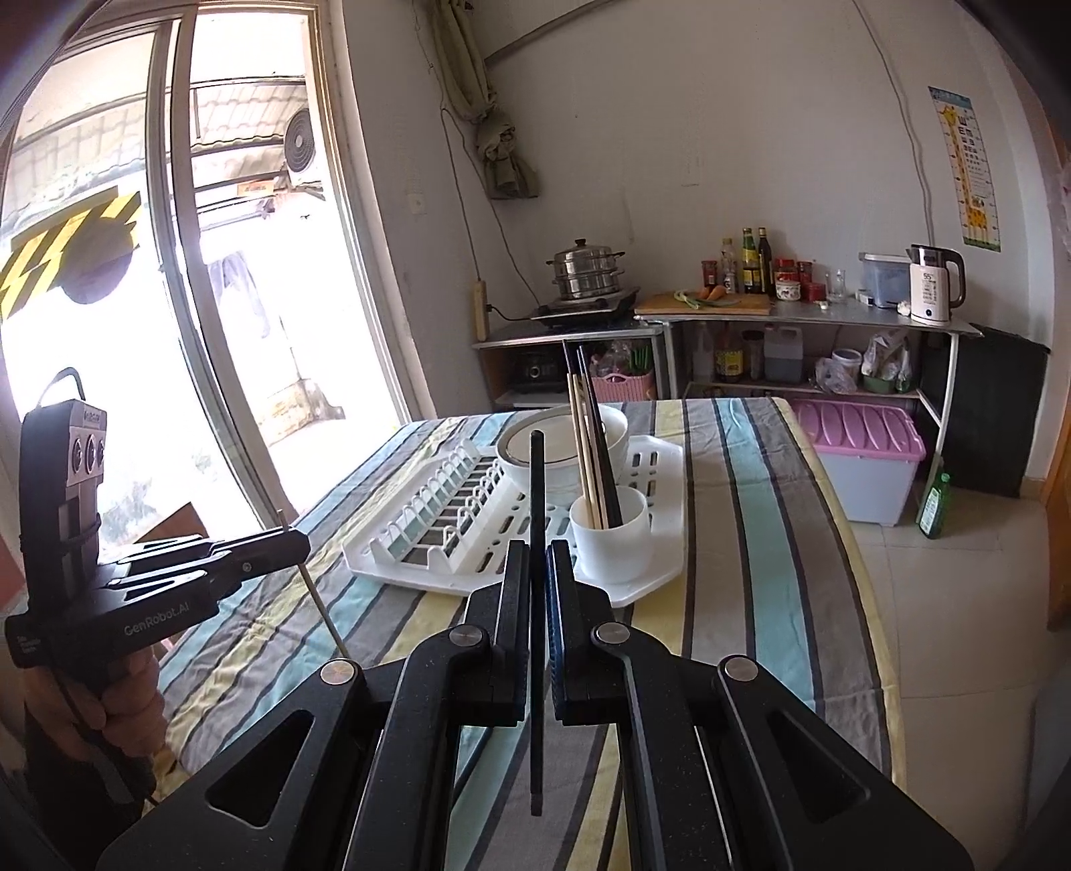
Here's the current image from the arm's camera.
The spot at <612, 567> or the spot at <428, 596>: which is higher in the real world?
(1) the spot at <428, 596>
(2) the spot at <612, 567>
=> (2) the spot at <612, 567>
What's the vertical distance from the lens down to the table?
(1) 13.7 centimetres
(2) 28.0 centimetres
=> (2) 28.0 centimetres
